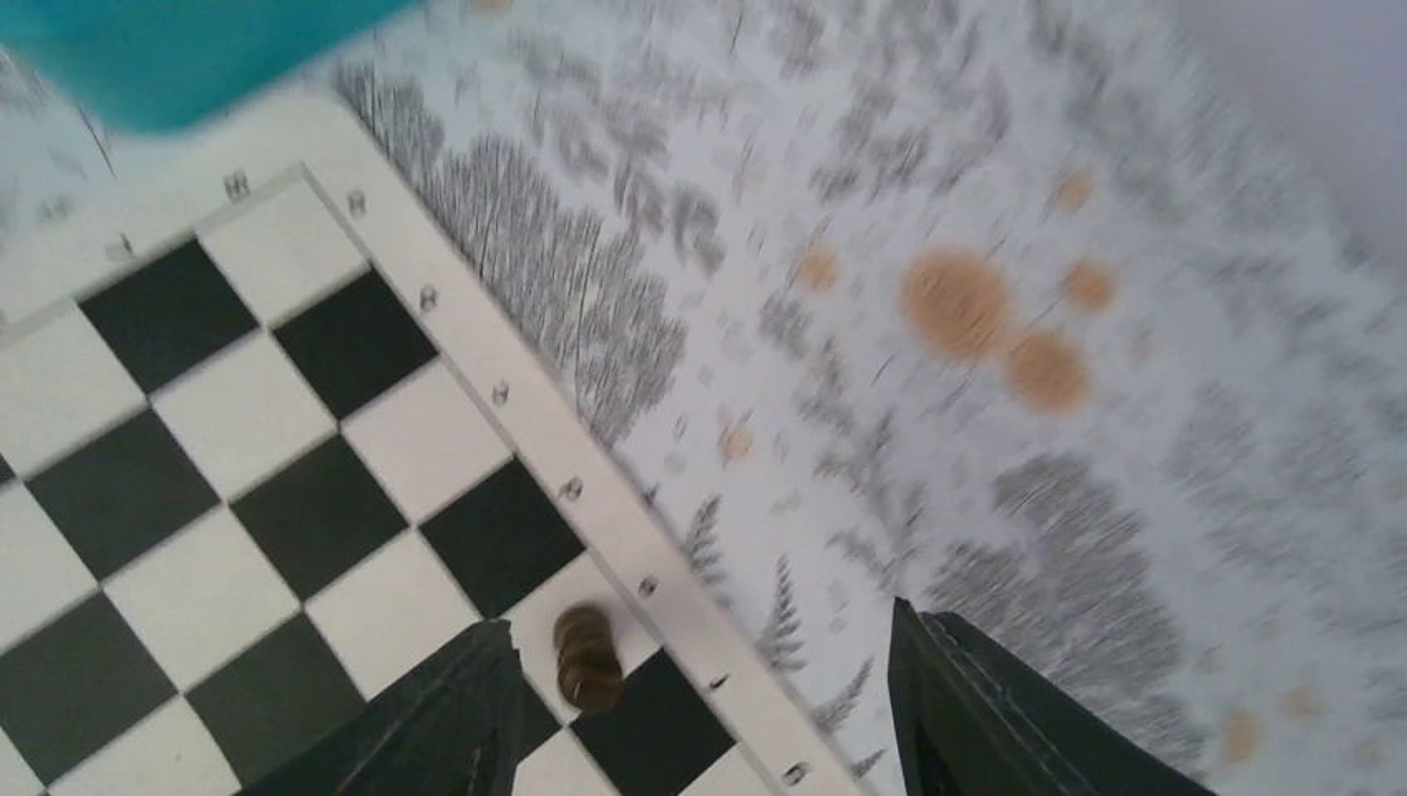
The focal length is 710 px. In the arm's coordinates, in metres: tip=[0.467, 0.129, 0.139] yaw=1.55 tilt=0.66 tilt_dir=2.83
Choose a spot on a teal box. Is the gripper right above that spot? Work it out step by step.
Teal box: at (153, 58)
Spot straight below the gripper: (639, 593)
Error right in the picture ≈ -0.134 m
Error up in the picture ≈ 0.143 m
Picture right, in the arm's axes = (cos(yaw), sin(yaw)) = (cos(1.55), sin(1.55)) = (0.021, 1.000)
Picture up, in the arm's axes = (-sin(yaw), cos(yaw)) = (-1.000, 0.021)
Move = error right × picture right + error up × picture up = -0.134 × (0.021, 1.000) + 0.143 × (-1.000, 0.021) = (-0.146, -0.131) m
Target = tip + move = (0.467, 0.129) + (-0.146, -0.131) = (0.321, -0.002) m
Length of the move = √((-0.146)² + (-0.131)²) = 0.196 m
Lined up (within 0.02 m)? 0.196 ≥ 0.02, so no
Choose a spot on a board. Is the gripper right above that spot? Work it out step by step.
Board: at (309, 481)
Spot straight below the gripper: (639, 593)
Error right in the picture ≈ -0.097 m
Error up in the picture ≈ 0.033 m
Picture right, in the arm's axes = (cos(yaw), sin(yaw)) = (cos(1.55), sin(1.55)) = (0.021, 1.000)
Picture up, in the arm's axes = (-sin(yaw), cos(yaw)) = (-1.000, 0.021)
Move = error right × picture right + error up × picture up = -0.097 × (0.021, 1.000) + 0.033 × (-1.000, 0.021) = (-0.035, -0.096) m
Target = tip + move = (0.467, 0.129) + (-0.035, -0.096) = (0.432, 0.033) m
Length of the move = √((-0.035)² + (-0.096)²) = 0.102 m
Lined up (within 0.02 m)? 0.102 ≥ 0.02, so no
